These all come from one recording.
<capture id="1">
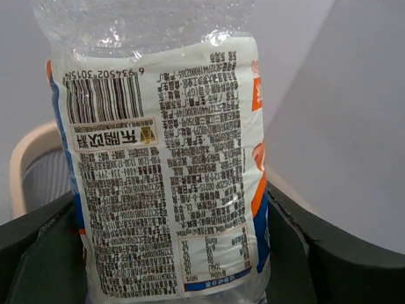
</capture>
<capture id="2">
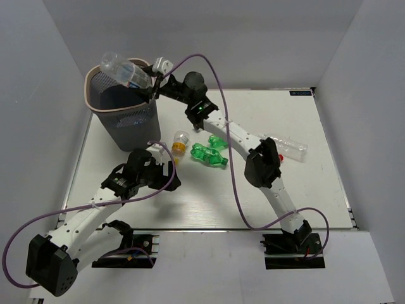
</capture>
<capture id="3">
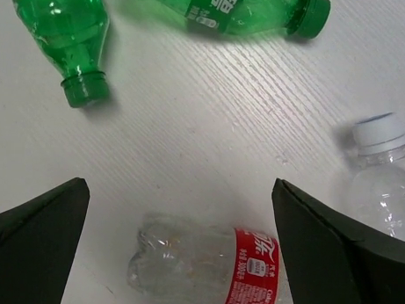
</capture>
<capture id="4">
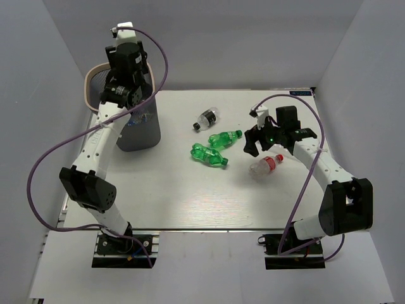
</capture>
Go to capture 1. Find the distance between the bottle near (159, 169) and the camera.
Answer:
9.2 centimeters
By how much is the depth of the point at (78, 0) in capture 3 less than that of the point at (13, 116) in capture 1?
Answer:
25.9 centimeters
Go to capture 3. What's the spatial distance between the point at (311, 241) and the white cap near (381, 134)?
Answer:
14.6 centimeters
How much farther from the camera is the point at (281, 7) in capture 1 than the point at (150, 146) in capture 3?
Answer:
24.5 centimeters
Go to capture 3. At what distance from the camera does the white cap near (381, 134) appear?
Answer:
22.1 centimeters
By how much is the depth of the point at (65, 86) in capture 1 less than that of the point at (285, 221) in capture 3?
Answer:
4.8 centimeters
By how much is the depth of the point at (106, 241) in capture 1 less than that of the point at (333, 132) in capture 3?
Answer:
17.1 centimeters
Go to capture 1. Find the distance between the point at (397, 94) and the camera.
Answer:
44.6 centimeters
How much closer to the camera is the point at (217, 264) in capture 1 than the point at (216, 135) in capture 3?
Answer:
17.5 centimeters
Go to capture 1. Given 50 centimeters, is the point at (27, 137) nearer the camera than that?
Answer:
yes
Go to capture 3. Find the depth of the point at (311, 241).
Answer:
10.6 centimeters
